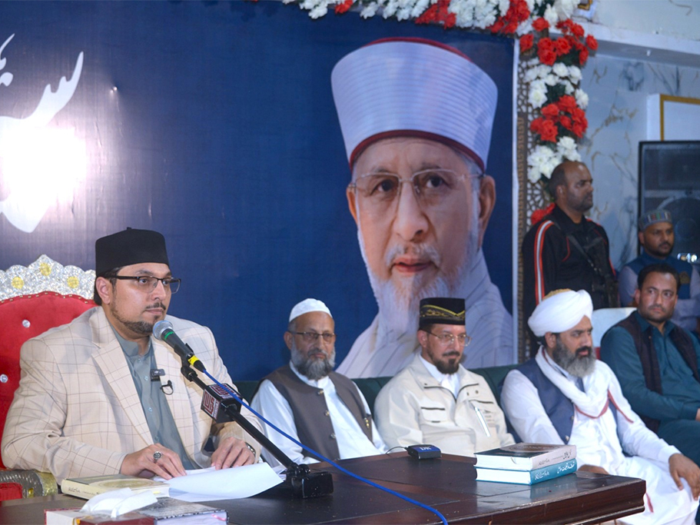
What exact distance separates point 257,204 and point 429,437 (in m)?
1.56

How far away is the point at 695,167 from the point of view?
5.80 meters

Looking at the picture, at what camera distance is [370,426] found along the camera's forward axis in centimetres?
370

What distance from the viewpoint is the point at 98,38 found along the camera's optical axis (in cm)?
393

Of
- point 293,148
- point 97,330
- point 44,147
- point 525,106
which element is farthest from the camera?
point 525,106

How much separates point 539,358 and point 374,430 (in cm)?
97

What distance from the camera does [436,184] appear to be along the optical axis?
4.95 m

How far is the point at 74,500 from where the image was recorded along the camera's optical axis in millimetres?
1962

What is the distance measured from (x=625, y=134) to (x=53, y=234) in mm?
4383

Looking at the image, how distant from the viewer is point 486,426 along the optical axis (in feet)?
12.6

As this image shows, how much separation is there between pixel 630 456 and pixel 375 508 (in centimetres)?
256

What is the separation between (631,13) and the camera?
238 inches

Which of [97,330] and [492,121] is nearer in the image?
[97,330]

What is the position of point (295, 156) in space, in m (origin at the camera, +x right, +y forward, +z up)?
(-0.31, 4.48, 0.59)

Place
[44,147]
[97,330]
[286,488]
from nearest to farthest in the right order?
1. [286,488]
2. [97,330]
3. [44,147]

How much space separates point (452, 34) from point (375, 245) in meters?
1.46

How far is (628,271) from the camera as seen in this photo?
540 centimetres

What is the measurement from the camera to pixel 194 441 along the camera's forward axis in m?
2.97

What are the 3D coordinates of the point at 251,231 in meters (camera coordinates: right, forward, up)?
(-0.53, 4.33, 0.17)

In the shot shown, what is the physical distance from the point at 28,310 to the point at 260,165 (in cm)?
160

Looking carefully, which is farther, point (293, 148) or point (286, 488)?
point (293, 148)

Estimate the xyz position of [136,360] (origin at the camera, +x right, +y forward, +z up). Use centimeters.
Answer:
(-80, 300, -37)
